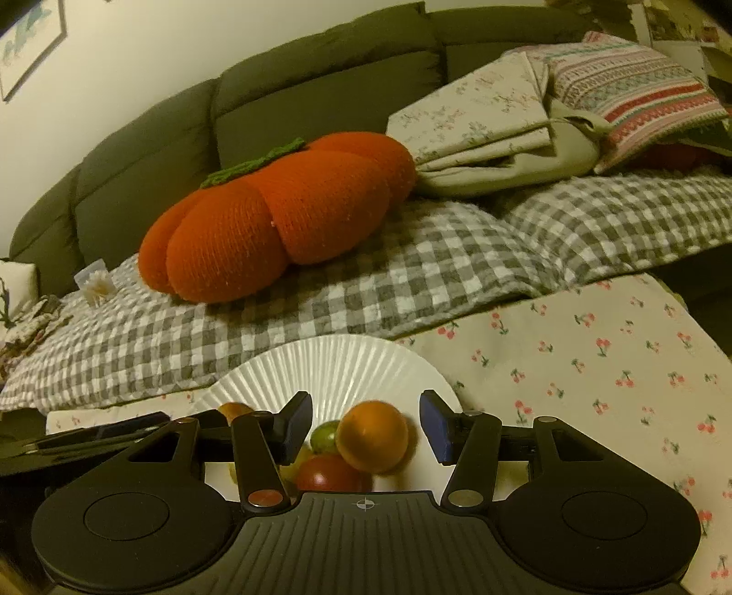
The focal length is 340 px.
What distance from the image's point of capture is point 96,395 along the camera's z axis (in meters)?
0.335

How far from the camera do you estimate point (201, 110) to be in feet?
2.348

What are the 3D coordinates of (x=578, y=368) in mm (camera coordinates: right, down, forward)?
(156, 38, 216)

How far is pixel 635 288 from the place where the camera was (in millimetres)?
236

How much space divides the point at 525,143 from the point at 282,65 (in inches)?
25.42

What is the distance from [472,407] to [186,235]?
0.295 meters

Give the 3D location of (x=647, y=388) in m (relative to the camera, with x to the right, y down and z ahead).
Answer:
(0.196, 0.050, 0.175)

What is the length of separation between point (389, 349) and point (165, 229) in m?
0.279

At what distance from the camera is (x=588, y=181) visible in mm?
355

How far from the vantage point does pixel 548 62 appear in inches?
14.61

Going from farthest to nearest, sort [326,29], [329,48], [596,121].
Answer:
[326,29] → [329,48] → [596,121]

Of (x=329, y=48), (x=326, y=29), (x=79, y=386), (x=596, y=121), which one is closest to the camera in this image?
(x=596, y=121)

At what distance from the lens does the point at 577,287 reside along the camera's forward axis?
257 millimetres

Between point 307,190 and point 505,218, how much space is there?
0.292 meters

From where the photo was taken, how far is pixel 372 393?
0.233m

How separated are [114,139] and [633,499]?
4.095 feet

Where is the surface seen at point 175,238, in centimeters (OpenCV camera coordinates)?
(-19.2, -7.8, 29.8)

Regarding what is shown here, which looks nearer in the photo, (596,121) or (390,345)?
(390,345)

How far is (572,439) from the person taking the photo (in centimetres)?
7.3

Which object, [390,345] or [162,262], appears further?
[162,262]

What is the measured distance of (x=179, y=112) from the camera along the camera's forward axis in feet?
2.337

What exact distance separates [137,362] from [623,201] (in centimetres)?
60.4

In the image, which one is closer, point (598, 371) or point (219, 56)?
point (598, 371)
